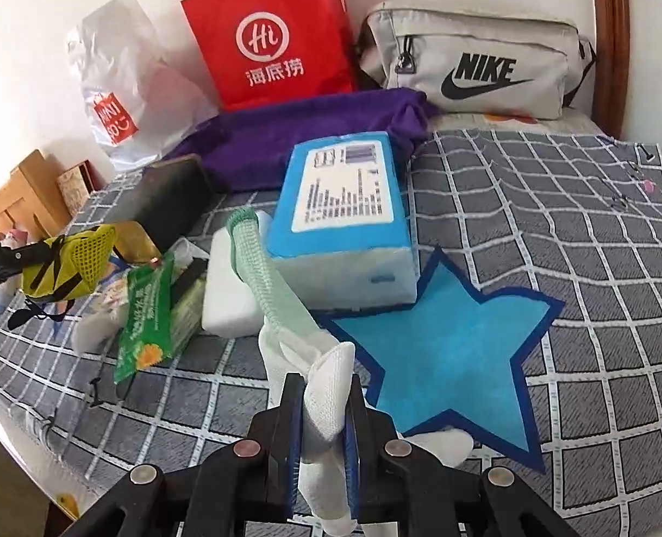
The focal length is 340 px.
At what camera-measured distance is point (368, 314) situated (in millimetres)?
222

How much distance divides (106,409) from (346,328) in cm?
20.1

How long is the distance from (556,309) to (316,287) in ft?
0.53

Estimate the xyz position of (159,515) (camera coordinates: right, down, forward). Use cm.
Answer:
(-3.6, 5.1, 4.9)

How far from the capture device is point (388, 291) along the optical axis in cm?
21.3

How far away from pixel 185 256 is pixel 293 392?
22.1cm

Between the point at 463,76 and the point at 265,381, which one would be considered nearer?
the point at 265,381

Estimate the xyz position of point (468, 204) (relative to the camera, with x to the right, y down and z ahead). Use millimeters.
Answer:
(124, -59, 281)

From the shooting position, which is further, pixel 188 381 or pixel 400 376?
pixel 188 381

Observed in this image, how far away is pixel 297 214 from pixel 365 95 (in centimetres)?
33.3

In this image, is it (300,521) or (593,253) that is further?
(593,253)

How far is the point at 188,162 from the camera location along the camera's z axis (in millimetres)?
343

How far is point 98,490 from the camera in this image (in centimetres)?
15.4

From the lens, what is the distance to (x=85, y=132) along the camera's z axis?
0.69 meters

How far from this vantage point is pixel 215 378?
8.20 inches

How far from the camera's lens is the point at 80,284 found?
0.20 metres

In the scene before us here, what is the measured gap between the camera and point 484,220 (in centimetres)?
26.0
